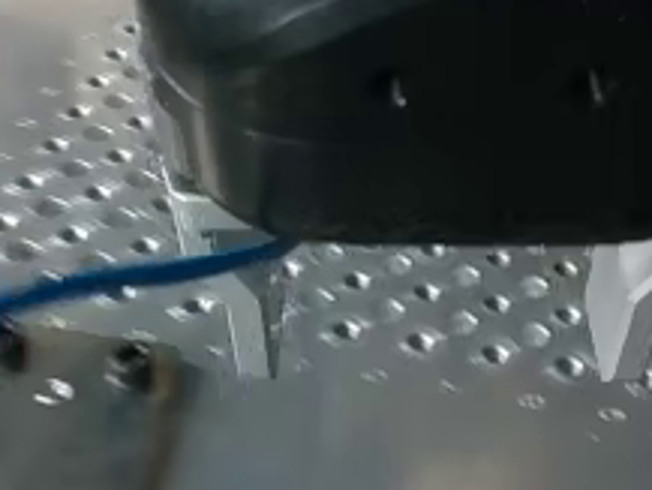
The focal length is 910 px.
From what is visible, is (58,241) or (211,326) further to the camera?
(58,241)

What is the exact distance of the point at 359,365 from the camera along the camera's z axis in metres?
0.229

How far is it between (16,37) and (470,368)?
21.0cm

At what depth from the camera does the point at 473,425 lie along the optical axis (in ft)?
0.711

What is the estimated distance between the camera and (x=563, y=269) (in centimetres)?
26.6

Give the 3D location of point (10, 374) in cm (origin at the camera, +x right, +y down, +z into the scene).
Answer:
(-7.2, 3.0, 21.2)

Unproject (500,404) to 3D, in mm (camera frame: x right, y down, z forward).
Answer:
(43, 39, 222)

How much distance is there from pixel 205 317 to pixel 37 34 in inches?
6.23

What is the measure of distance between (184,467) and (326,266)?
7.7 cm

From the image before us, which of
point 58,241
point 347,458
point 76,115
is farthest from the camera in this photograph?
point 76,115

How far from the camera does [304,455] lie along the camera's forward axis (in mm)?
206

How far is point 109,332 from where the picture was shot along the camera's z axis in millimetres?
231

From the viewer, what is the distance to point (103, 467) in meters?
0.194

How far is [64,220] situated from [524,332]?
13.2 cm

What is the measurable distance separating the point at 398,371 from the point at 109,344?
0.071 meters

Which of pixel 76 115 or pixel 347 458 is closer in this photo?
pixel 347 458

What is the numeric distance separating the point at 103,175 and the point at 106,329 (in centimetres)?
6.5

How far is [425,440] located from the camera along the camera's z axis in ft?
0.694

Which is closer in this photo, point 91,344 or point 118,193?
point 91,344

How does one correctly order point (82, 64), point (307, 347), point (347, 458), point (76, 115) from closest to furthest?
point (347, 458), point (307, 347), point (76, 115), point (82, 64)

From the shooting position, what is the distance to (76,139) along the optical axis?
11.53 inches

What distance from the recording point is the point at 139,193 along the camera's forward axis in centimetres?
27.5

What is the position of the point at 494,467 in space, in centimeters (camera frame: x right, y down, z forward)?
(3.9, 5.1, 20.7)
